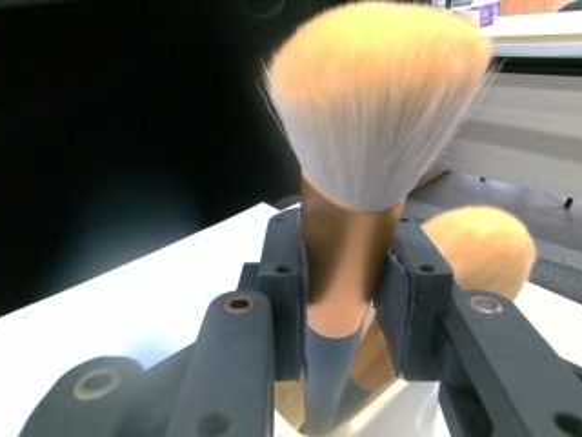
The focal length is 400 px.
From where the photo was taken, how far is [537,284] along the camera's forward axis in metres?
1.24

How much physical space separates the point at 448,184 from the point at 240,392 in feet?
6.48

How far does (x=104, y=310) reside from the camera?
40.1cm

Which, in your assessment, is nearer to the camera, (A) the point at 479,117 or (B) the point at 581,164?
(B) the point at 581,164

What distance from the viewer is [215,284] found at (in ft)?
1.34

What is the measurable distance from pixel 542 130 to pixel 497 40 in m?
0.31

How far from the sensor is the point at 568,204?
61.83 inches

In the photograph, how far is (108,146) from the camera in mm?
751

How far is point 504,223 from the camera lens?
13.2 centimetres

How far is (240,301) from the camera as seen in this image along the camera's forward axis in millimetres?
75

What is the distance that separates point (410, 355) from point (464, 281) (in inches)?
2.19

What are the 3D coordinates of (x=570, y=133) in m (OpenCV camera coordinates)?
(0.829, -0.251, 1.138)

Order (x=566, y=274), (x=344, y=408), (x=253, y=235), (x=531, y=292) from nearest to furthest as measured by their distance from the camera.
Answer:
(x=344, y=408) < (x=531, y=292) < (x=253, y=235) < (x=566, y=274)

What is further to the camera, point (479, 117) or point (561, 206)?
point (561, 206)

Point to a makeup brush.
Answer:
[362,117]

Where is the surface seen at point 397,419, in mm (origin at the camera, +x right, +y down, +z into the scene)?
(43, 81, 157)

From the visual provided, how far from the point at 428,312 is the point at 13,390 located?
1.231 ft

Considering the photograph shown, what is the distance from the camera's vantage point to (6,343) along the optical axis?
38.0 centimetres
